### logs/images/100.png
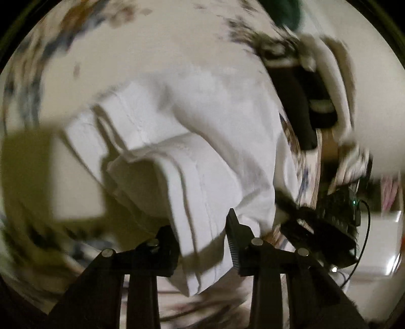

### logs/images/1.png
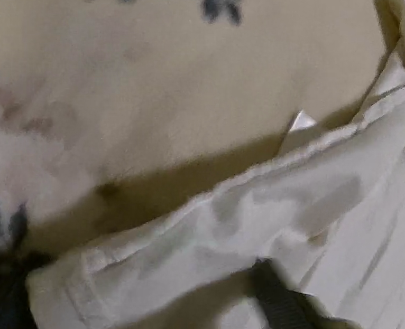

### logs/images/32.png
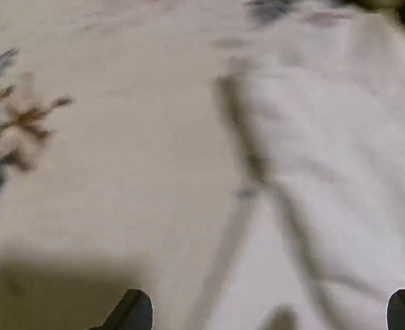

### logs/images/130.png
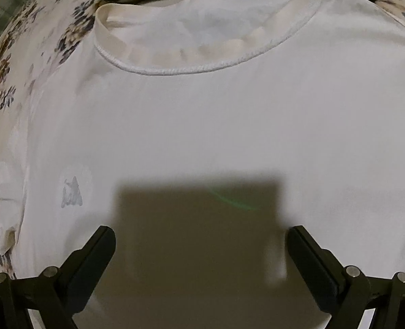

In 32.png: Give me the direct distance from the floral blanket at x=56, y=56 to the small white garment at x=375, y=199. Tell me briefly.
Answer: About 9.8 inches.
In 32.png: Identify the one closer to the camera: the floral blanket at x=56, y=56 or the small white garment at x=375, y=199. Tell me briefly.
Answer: The small white garment is in front.
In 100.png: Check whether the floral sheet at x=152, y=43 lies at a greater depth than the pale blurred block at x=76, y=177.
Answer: Yes
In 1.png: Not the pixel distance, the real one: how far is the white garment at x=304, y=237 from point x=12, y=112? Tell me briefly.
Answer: The distance is about 5.2 inches.
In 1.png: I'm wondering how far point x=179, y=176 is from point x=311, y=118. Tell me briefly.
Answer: ~2.7 inches
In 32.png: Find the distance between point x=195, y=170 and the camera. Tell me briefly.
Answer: Somewhere near 7.7 inches.
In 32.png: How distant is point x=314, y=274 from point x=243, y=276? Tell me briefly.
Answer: It's about 1.5 inches.
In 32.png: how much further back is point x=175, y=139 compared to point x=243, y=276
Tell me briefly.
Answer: Just about 1.5 inches.
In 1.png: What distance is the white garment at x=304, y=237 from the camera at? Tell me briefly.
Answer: It's roughly 5.6 inches from the lens.
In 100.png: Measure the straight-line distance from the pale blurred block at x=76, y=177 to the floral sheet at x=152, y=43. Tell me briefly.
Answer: roughly 6.4 inches
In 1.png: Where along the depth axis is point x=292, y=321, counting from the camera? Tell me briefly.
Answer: It's roughly 3.5 inches from the lens.
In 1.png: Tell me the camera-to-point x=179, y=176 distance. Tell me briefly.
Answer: It's about 4.8 inches away.
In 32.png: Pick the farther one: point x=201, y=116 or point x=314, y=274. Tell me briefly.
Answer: Farther: point x=201, y=116
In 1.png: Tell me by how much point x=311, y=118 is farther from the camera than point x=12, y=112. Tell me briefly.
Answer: Roughly 1.8 inches farther from the camera.
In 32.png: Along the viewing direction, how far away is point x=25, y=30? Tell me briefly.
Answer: Estimated at 10.0 inches.
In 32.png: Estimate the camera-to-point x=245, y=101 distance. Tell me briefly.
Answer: Approximately 8.4 inches.
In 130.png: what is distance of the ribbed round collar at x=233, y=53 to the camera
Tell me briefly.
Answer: Maybe 4.7 inches.
